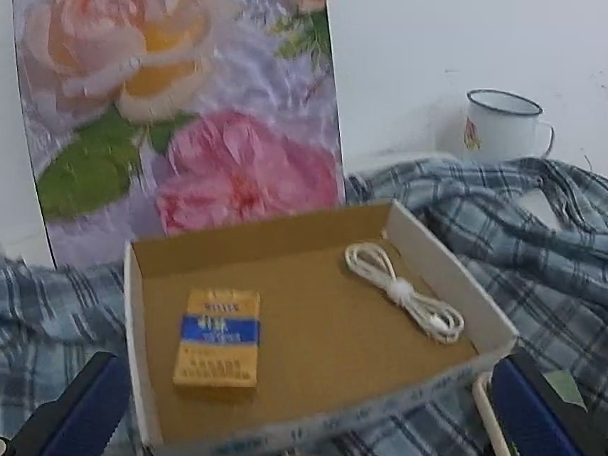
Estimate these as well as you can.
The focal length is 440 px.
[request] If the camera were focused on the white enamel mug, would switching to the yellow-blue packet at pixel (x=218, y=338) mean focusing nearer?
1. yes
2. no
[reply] 1
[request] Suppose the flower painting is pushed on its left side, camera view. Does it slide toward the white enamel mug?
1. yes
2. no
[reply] 1
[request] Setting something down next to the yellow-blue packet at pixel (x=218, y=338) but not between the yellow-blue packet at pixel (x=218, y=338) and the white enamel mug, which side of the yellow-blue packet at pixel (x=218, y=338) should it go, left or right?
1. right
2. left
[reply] 2
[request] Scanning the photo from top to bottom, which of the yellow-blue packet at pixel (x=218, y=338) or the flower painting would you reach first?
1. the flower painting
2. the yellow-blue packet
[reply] 1
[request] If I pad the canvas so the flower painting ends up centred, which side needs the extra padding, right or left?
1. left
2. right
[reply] 1
